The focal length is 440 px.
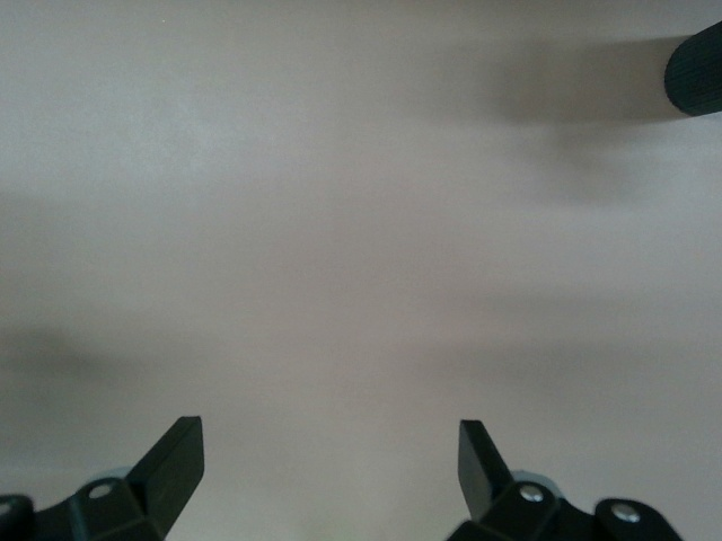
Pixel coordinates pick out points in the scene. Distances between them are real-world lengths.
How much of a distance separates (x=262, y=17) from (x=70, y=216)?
361 mm

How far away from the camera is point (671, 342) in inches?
23.53

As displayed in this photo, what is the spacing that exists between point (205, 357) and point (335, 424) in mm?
207

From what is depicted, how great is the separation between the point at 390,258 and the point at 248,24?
340 mm

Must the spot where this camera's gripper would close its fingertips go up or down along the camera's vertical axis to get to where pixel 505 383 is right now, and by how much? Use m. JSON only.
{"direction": "down", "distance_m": 0.097}

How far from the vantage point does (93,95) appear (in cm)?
54.8

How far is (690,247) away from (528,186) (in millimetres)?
235

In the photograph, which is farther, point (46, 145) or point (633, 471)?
point (633, 471)

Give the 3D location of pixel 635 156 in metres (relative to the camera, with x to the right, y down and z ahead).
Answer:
(0.347, -0.149, 0.553)

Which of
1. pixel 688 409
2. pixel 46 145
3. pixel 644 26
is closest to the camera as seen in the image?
pixel 644 26

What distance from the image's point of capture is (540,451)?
0.631m

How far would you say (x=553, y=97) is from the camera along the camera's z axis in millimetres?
541

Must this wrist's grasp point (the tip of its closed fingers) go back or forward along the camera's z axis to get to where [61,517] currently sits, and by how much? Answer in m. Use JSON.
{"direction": "back", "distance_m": 0.062}

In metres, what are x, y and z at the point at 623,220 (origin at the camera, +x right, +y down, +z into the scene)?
(0.340, -0.068, 0.568)

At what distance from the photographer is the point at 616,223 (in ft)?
1.866

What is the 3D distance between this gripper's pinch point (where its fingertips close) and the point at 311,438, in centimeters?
50.8

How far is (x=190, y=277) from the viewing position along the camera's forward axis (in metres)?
0.591

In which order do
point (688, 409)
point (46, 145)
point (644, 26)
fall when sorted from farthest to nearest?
point (688, 409), point (46, 145), point (644, 26)

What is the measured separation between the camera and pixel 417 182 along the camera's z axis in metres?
0.563

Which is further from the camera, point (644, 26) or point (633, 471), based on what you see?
point (633, 471)

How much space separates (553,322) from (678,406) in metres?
0.225

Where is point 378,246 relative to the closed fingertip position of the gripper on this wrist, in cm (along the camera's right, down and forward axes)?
(3.0, -9.4, 41.5)

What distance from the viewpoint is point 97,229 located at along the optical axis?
58.0 centimetres

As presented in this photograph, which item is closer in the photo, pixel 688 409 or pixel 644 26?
pixel 644 26

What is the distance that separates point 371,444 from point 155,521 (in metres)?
0.551

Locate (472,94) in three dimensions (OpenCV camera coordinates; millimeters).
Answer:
(135, -222, 542)

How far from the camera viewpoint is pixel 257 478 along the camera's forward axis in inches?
25.47
